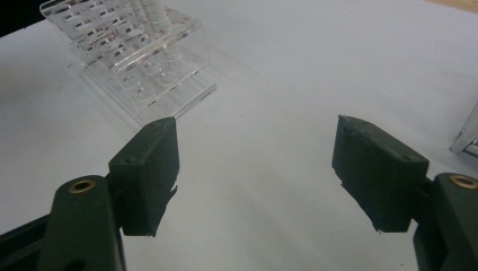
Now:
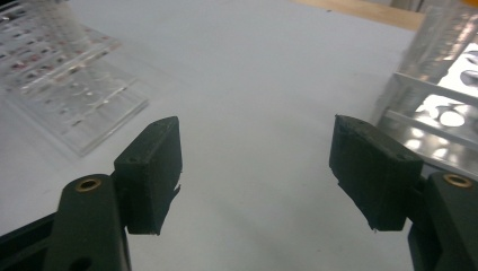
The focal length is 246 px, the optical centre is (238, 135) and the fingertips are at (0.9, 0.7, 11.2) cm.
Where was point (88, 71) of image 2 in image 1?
[163, 52]
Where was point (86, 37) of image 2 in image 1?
[167, 17]
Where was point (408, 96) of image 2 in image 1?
out of view
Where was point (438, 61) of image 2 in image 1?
out of view
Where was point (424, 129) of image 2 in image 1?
out of view
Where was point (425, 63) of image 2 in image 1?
out of view
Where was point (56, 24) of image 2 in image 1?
[142, 3]
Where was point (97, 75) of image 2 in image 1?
[171, 55]
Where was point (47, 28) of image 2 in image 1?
[131, 7]
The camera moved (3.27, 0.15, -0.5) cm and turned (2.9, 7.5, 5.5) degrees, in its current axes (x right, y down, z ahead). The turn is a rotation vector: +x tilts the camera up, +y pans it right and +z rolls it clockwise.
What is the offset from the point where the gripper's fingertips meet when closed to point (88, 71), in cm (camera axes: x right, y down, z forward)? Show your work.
Match in image 1: (163, 52)
Lens distortion: small
Corrected for the turn = (163, 52) rotated by (-2.9, -7.5, -5.5) degrees = (120, 71)
Parallax in x = 120 - 88 = 32 px
Pixels from centre = 120 - 238 = -118 px
Depth = (focal length × move right - pixels from centre × move ahead) / parallax = (246 × 3.27 - (-118) × (-0.5)) / 32 = (804.42 - 59) / 32 = 745.42 / 32 = 23.3 cm
Right of the camera ≈ -14.4 cm
Down from the camera ≈ -6.1 cm
Offset = (right, down, depth) - fingertips = (-14.4, -6.1, 23.3) - (0.9, 0.7, 11.2) = (-15.3, -6.8, 12.1) cm
Would the fingertips close on that exact spot? no
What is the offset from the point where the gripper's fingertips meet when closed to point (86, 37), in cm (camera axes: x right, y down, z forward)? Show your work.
Match in image 1: (167, 17)
Lens distortion: small
Corrected for the turn = (167, 17) rotated by (-2.9, -7.5, -5.5) degrees = (122, 35)
Parallax in x = 122 - 86 = 36 px
Pixels from centre = 122 - 238 = -116 px
Depth = (focal length × move right - pixels from centre × move ahead) / parallax = (246 × 3.27 - (-116) × (-0.5)) / 36 = (804.42 - 58) / 36 = 746.42 / 36 = 20.7 cm
Right of the camera ≈ -13.0 cm
Down from the camera ≈ -8.3 cm
Offset = (right, down, depth) - fingertips = (-13.0, -8.3, 20.7) - (0.9, 0.7, 11.2) = (-13.9, -9.0, 9.5) cm
Would the fingertips close on that exact spot? no
